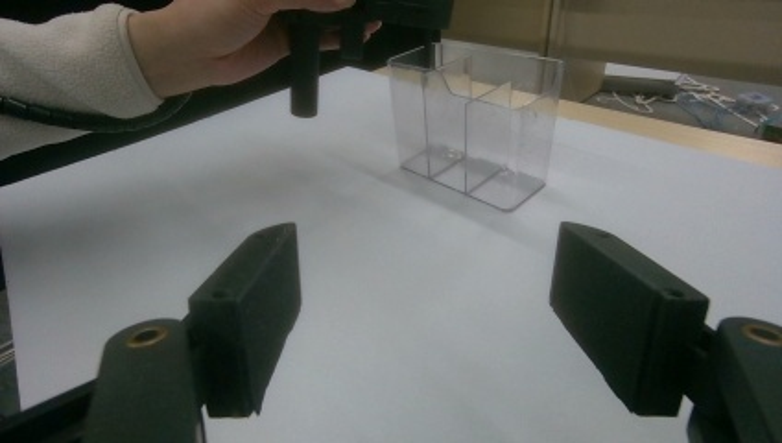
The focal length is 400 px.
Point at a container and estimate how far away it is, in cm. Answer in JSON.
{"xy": [474, 119], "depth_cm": 29.1}
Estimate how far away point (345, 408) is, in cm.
20.3
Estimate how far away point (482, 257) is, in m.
0.280
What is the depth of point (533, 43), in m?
1.656
